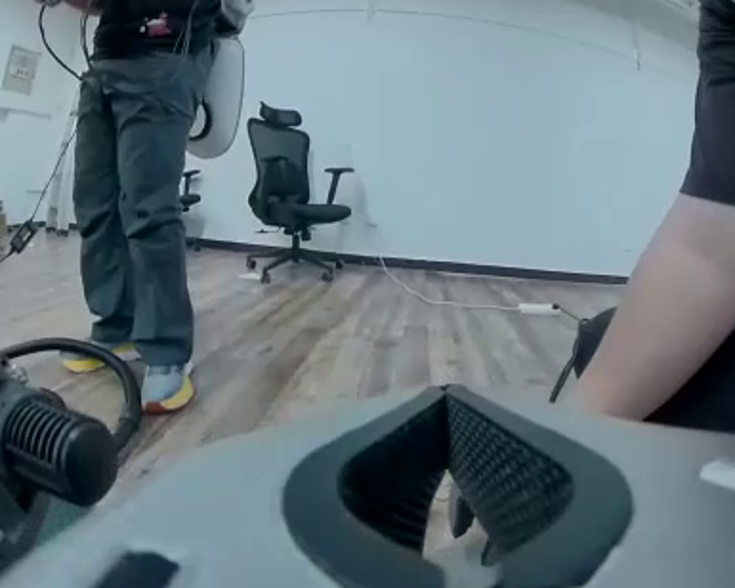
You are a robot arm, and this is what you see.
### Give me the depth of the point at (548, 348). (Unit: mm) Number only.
1006

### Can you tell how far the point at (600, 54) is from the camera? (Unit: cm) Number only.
143.1

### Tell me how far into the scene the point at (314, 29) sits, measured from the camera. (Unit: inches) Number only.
75.3

